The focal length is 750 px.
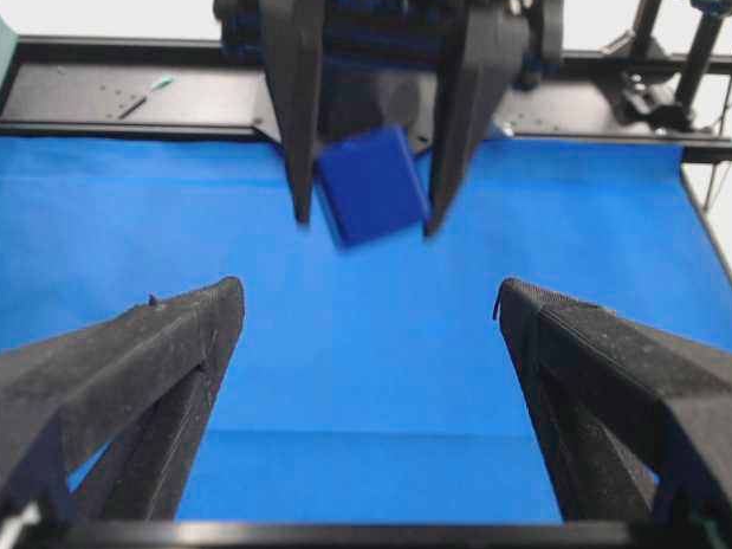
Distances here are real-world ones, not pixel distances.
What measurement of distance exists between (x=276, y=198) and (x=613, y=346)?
0.571 meters

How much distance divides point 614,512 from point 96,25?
90.6cm

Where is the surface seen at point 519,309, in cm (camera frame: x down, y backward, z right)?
(0.7, -14.8, 3.0)

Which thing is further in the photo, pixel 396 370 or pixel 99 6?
pixel 99 6

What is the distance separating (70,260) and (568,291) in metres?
0.401

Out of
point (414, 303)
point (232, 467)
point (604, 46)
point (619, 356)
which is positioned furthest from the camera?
point (604, 46)

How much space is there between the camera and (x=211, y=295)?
0.482 ft

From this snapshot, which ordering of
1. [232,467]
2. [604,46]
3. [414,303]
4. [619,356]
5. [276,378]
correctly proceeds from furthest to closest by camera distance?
[604,46] → [414,303] → [276,378] → [232,467] → [619,356]

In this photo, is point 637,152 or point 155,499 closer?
point 155,499

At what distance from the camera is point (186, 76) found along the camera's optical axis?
80.8 centimetres

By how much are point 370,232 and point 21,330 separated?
408 millimetres

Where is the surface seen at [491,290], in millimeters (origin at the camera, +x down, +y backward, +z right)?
(13, -599, 100)

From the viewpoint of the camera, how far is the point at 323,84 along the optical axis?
0.669m

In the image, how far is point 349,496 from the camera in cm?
47.3

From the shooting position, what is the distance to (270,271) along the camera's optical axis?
0.605 m

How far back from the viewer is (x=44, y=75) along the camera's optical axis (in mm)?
799

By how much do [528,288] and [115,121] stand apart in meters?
0.649

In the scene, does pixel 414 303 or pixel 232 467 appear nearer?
pixel 232 467

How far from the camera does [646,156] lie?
70.7 cm

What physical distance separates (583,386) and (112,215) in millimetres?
589

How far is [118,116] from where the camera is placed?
74.8cm

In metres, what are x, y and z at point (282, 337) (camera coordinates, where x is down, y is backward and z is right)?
(0.047, -0.559, -0.062)

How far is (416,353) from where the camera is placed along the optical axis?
553 millimetres
